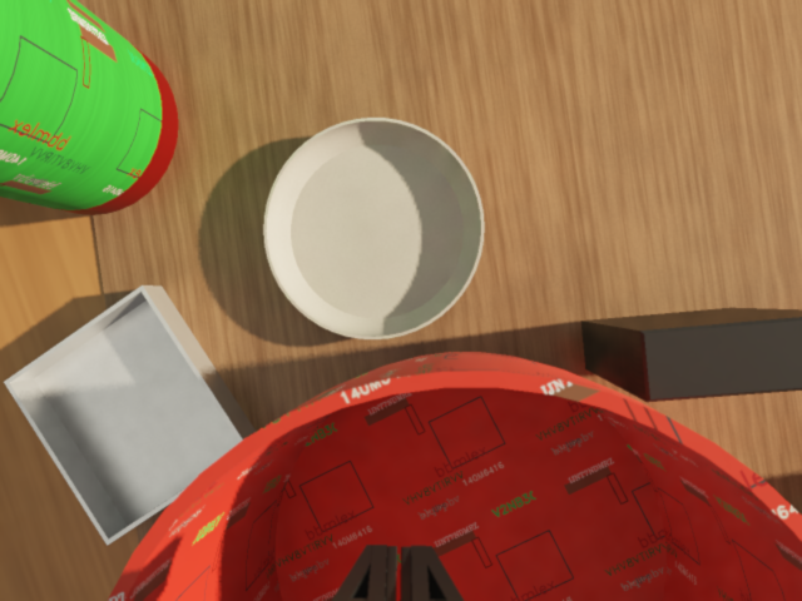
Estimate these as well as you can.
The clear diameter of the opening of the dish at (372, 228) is 7.7 centimeters.
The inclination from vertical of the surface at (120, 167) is 0°.
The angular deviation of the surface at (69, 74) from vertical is 0°.
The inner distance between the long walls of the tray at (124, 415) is 6.1 centimeters.
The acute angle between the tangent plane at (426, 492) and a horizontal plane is 0°.
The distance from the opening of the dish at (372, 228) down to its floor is 1.1 centimeters.
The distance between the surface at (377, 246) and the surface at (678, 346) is 11.8 centimeters.
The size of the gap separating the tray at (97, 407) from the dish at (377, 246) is 4.2 centimeters.
